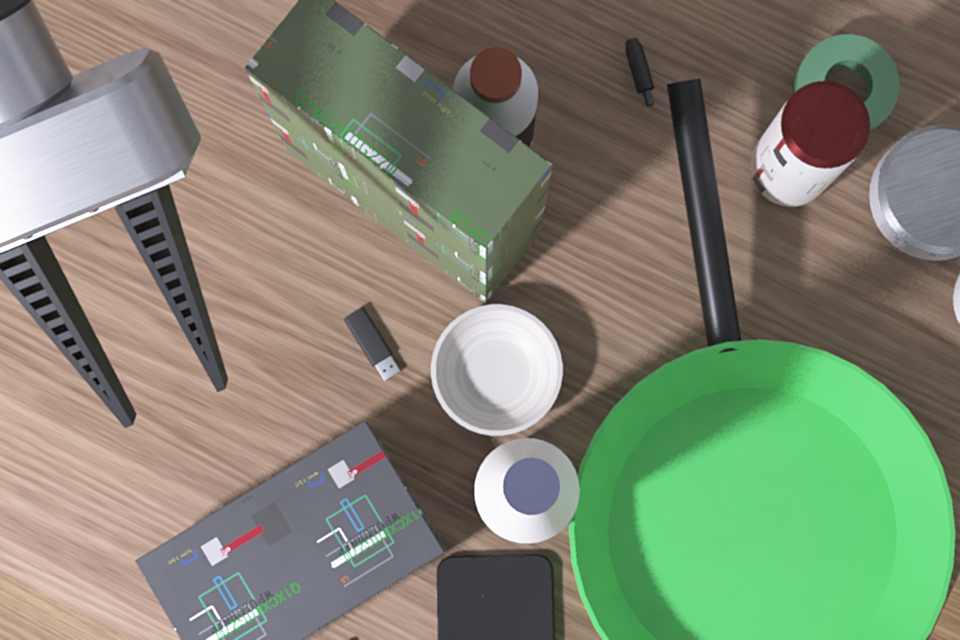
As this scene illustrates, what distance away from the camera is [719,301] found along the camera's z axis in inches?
45.11

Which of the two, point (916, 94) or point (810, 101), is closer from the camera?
point (810, 101)

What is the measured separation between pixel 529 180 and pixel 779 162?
206 mm

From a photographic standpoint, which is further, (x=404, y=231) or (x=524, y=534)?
(x=404, y=231)

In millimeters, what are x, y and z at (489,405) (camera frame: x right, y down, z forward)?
(6, 56, 1184)

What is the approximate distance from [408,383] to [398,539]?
0.118 m

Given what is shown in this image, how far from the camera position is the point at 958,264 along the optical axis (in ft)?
3.931

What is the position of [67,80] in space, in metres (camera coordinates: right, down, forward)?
(-0.188, -0.109, 0.832)

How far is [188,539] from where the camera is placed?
1.117 meters

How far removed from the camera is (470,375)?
1186mm

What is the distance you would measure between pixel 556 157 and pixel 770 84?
15.1cm

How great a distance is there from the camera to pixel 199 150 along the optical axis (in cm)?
120.8

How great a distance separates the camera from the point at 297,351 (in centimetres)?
119.2

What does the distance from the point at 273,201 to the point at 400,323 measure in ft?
0.384

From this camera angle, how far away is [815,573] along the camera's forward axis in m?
1.171

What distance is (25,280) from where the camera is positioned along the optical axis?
0.863 meters
